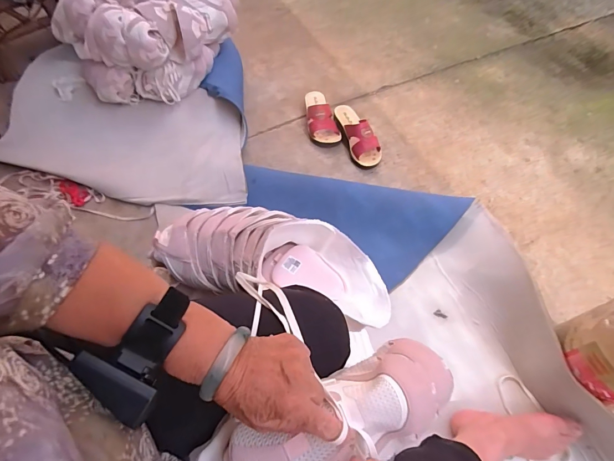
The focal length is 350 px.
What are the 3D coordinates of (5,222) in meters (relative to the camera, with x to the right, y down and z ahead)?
(-0.203, -0.005, 0.237)

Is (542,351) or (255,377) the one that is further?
(542,351)

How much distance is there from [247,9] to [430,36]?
707mm

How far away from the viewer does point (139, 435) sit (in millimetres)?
297

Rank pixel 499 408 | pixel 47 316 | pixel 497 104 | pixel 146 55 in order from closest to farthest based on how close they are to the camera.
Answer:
pixel 47 316 → pixel 499 408 → pixel 146 55 → pixel 497 104

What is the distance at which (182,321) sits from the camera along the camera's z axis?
0.281m

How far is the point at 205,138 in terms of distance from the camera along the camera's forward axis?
101.9cm

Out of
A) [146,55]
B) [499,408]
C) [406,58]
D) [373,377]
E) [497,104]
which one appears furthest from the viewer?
[406,58]

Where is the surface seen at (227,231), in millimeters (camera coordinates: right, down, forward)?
(-126, 1, 555)

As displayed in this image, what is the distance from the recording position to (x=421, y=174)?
96.8cm

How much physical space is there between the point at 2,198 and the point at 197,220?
1.161 feet

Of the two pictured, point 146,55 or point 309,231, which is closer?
point 309,231

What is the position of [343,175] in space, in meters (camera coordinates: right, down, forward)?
(0.100, -0.152, 0.971)

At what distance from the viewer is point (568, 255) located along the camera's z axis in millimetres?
827

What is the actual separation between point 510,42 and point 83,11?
4.557 feet

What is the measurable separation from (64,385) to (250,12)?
145.2 cm

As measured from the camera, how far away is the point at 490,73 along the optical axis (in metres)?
1.197

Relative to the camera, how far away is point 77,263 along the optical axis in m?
0.255

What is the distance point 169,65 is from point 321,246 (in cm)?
83.7

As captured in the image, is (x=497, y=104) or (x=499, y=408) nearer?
(x=499, y=408)

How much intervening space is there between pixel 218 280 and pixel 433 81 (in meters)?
1.006

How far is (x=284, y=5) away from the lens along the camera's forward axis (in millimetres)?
1435

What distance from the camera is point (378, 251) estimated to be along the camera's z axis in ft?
2.708
